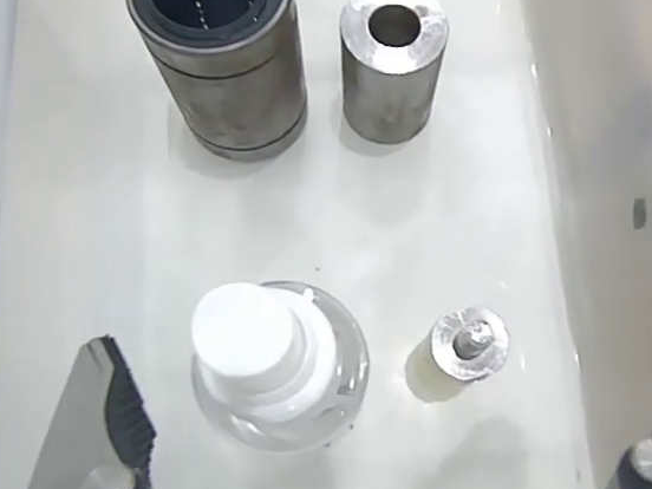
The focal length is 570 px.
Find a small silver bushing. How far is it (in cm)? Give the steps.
Position in the image: (392, 25)
Edge pixels: (341, 60), (441, 60)
Span in the image = 441 − 341 = 100 px
Actual span ≈ 3.4 cm
Distance from the camera = focal length × actual span ÷ span in the image = 570 × 3.4 ÷ 100 = 19.4 cm
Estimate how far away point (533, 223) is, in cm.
23.7
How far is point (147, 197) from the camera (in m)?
0.23
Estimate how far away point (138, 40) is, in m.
0.24
